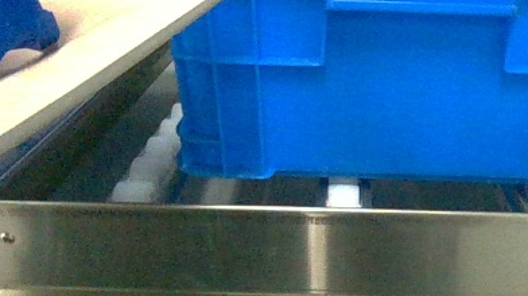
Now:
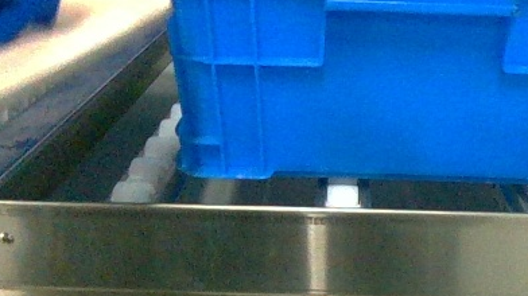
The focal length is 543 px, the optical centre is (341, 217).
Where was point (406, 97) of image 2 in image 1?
[407, 97]
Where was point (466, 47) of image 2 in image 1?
[468, 47]
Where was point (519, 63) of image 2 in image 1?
[520, 63]
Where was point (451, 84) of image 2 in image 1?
[453, 83]
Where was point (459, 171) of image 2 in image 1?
[461, 171]
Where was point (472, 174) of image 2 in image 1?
[473, 173]
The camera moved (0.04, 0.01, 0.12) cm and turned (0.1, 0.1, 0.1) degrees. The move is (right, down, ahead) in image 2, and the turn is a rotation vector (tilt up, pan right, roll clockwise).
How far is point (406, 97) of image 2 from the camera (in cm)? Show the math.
Match in image 1: (407, 97)
Lens distortion: small
Corrected for the turn = (407, 97) rotated by (-0.1, -0.1, -0.1) degrees = (406, 98)
Parallax in y = 98 − 97 = 1 px, too small to triangulate
Depth ≈ 33.0 cm
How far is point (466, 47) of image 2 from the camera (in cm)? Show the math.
Match in image 1: (468, 47)
Lens distortion: small
Corrected for the turn = (468, 47) rotated by (-0.1, -0.1, -0.1) degrees = (467, 48)
Parallax in x = 467 − 466 = 1 px, too small to triangulate
Depth ≈ 31.1 cm
